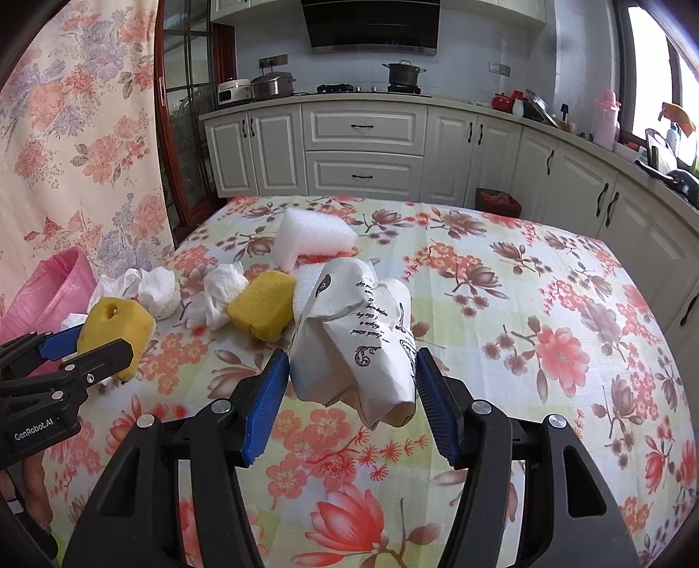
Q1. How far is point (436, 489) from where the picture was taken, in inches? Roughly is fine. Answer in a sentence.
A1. Point (436, 489) has a depth from the camera of 5 in.

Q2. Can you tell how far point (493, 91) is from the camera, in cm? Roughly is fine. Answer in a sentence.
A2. Looking through the camera, point (493, 91) is about 139 cm away.

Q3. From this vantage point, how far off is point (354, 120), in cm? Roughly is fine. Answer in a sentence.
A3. From the lens, point (354, 120) is about 135 cm away.

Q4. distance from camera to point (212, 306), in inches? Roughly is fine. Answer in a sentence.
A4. In camera coordinates, point (212, 306) has a depth of 9 in.

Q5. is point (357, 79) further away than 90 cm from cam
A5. Yes

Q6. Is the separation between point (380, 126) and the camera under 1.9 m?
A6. Yes

